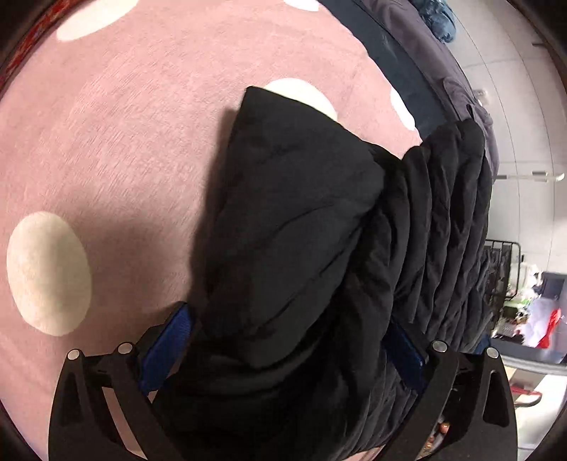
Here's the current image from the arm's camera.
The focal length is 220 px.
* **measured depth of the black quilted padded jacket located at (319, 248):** 9.3 cm.
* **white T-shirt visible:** No.
